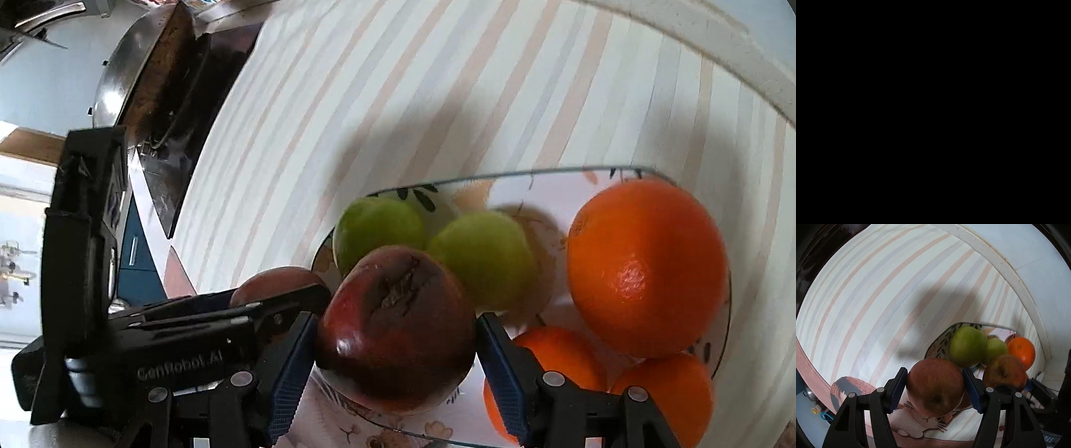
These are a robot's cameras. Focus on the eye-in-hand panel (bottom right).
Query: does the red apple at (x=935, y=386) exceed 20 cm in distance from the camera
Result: no
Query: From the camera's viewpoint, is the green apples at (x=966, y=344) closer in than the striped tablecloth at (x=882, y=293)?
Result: yes
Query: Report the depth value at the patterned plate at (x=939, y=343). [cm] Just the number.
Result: 15.3
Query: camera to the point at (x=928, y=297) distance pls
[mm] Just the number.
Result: 172
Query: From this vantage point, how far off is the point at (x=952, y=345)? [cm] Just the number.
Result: 14.0
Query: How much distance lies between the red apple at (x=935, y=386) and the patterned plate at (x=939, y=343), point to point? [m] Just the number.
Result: 0.076
